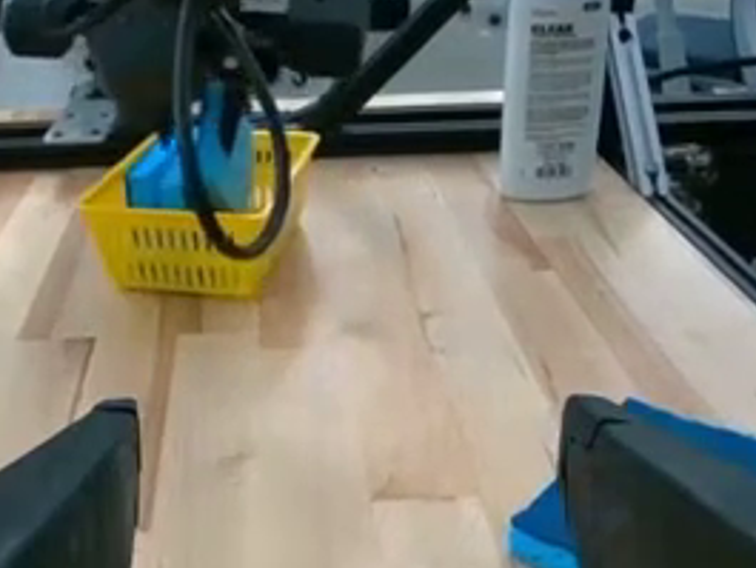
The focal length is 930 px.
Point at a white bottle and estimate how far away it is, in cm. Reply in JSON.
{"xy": [552, 55], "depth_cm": 62.7}
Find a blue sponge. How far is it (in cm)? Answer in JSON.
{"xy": [543, 546], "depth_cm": 33.7}
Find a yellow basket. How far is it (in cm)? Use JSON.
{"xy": [158, 255], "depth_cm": 53.6}
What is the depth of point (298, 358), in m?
0.48
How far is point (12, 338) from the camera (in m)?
0.51
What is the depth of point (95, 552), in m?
0.09
